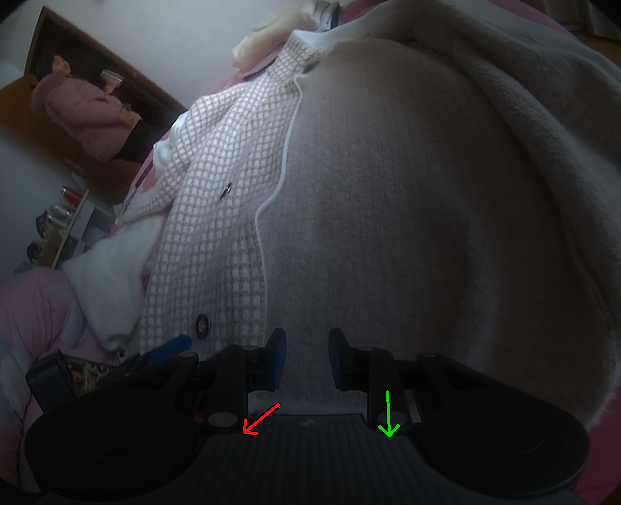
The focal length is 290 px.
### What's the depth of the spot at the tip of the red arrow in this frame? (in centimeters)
5.3 centimetres

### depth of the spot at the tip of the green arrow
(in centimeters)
5.1 centimetres

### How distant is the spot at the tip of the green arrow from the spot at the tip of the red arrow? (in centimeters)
3.0 centimetres

